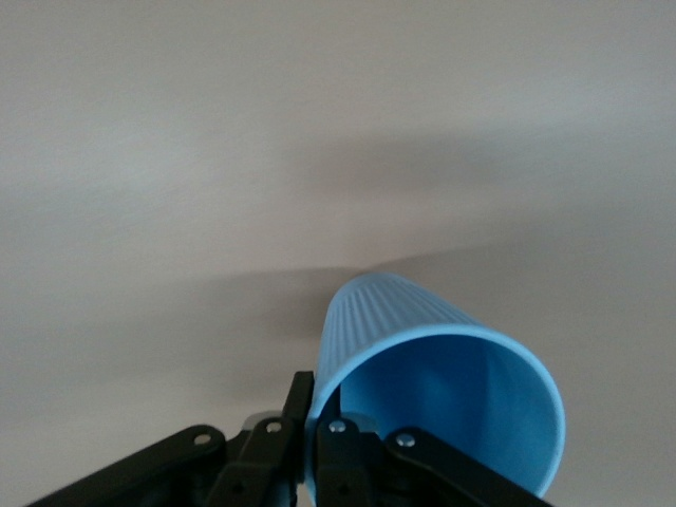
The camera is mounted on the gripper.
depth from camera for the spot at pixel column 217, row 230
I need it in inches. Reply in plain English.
Along the camera's viewing axis, the spot at pixel column 217, row 230 is 9.0in out.
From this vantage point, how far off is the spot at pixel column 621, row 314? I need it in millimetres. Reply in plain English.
The estimated depth of the spot at pixel column 621, row 314 from the camera is 259mm.
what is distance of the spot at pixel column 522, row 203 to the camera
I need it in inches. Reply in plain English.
Relative to the camera, the spot at pixel column 522, row 203 sits at a depth of 9.4in.
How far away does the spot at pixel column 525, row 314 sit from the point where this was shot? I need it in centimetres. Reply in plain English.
From the lens, the spot at pixel column 525, row 314 is about 25.4cm away.
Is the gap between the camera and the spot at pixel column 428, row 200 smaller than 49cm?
Yes.
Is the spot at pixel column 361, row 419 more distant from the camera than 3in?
Yes.
